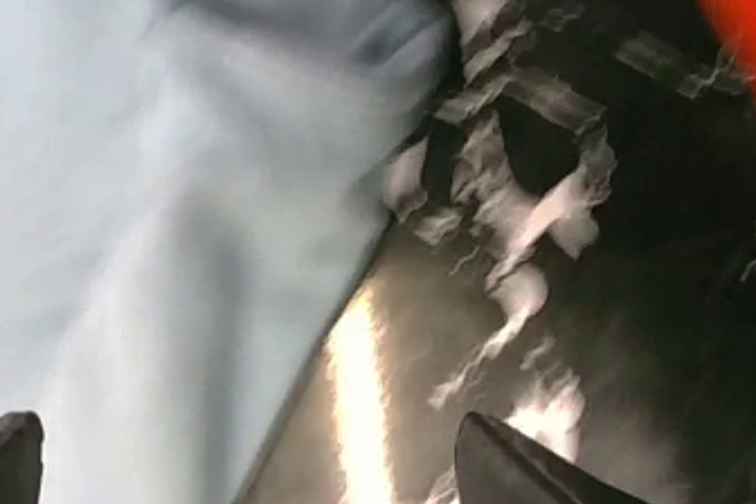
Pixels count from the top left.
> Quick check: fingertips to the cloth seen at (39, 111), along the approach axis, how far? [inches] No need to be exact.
~5 in
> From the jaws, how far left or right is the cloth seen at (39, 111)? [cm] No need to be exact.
left 6 cm
